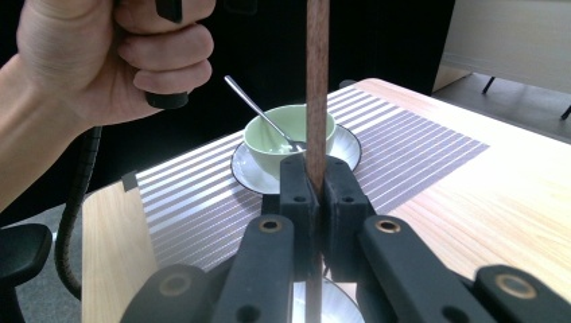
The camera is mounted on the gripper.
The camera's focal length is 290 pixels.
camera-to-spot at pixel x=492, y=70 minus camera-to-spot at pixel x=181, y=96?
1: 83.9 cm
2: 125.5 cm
2
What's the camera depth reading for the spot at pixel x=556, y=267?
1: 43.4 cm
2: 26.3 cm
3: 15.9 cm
2
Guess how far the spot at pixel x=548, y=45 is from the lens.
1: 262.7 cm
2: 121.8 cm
2
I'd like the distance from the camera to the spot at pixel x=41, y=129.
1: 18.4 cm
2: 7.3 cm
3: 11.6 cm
1
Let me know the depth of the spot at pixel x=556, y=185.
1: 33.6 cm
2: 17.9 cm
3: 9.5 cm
1
